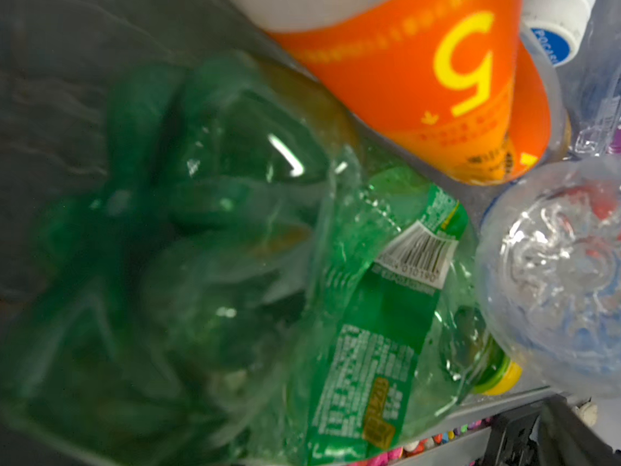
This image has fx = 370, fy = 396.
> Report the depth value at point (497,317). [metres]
Close to 0.099 m.
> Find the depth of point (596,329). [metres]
Roughly 0.089 m from the viewpoint.
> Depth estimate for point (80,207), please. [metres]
Estimated at 0.083 m.
